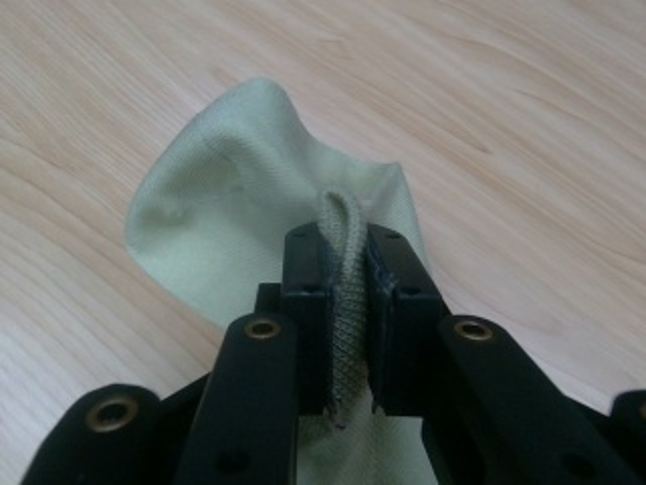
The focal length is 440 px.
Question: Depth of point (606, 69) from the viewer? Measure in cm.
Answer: About 27 cm

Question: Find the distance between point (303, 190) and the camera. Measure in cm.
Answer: About 12 cm

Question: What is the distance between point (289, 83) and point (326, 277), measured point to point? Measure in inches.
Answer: About 7 in

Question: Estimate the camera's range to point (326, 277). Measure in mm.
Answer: About 83 mm

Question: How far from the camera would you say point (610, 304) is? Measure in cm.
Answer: About 21 cm

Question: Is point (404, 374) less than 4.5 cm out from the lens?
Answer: No

